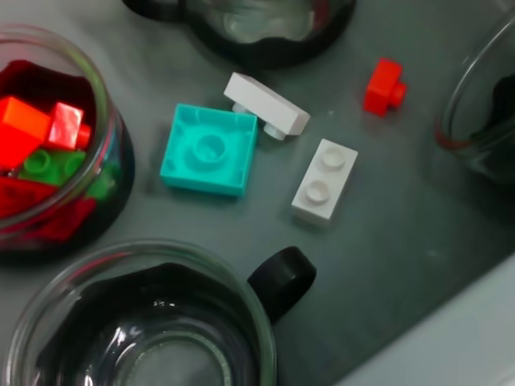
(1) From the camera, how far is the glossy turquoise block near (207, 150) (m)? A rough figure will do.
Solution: 0.24 meters.
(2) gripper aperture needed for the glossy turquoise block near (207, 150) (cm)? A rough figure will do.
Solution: 3 centimeters.
